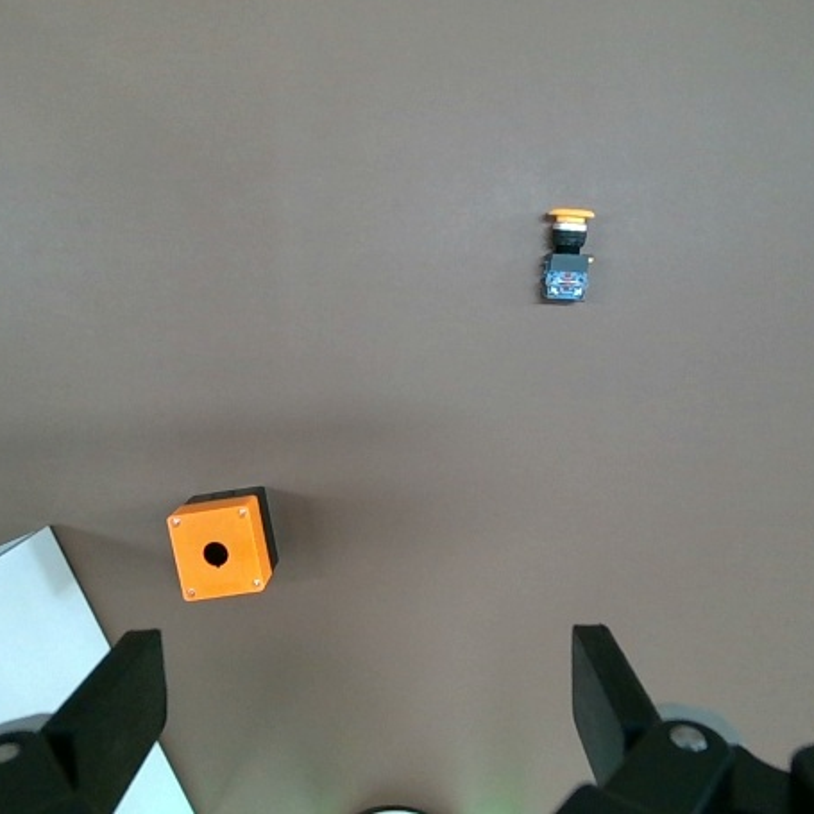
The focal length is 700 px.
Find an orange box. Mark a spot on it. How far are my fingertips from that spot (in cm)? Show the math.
Where the fingertips would meet: pixel (368, 639), depth ≈ 16.4 cm
Orange box: pixel (220, 532), depth ≈ 58.7 cm
Ahead = object depth - fingertip depth = 58.7 - 16.4 = 42.3 cm
Right of the fingertips ≈ -15.3 cm
Down from the fingertips ≈ 6.3 cm
Straight-line distance = √(ahead² + right² + down²) = √(42.3² + (-15.3)² + 6.3²) = 45.4 cm
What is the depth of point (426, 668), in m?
0.665
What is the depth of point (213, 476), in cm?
64.4
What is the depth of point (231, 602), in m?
0.660
